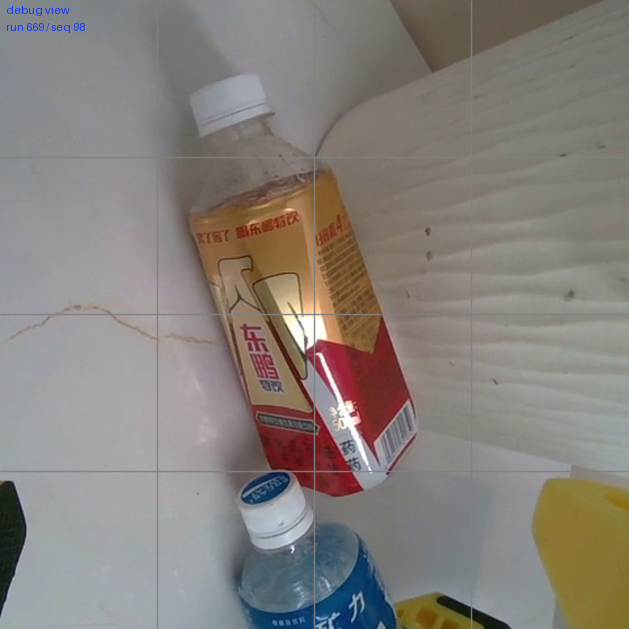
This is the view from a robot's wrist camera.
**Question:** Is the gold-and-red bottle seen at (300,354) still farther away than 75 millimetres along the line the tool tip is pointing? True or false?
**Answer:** True.

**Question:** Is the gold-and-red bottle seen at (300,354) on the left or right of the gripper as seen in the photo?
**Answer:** Right.

